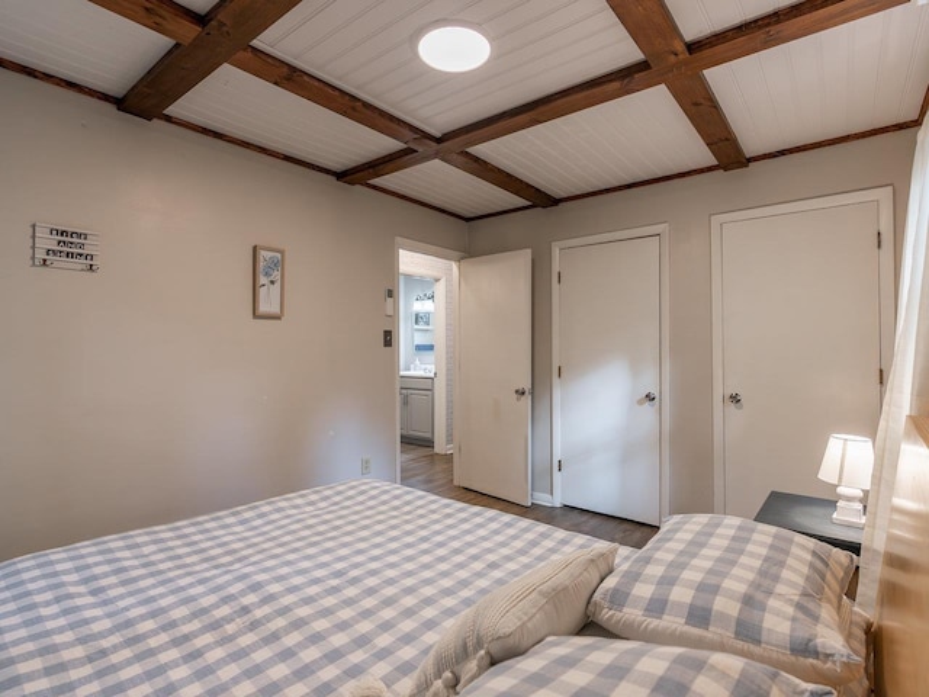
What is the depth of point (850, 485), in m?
1.869
